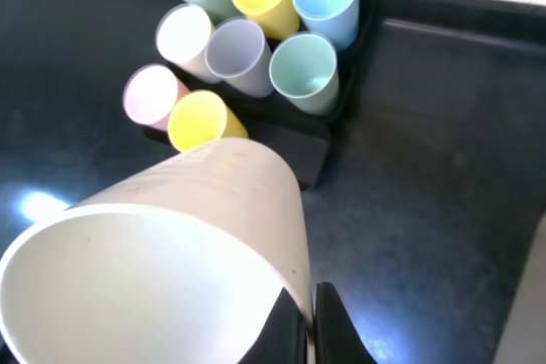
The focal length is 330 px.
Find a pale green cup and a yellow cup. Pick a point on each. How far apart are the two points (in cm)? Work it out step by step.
Pale green cup: pixel (303, 69), depth ≈ 39.3 cm
Yellow cup: pixel (204, 121), depth ≈ 39.0 cm
Gap in the image plane ≈ 13.3 cm
Depth gap = 39.3 − 39.0 = 0.3 cm
Total distance = √(gap in the image plane² + depth gap²) = √(13.3² + 0.3²) = 13.3 cm
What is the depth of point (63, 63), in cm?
56.0
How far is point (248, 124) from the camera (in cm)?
45.3
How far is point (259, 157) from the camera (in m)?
0.15
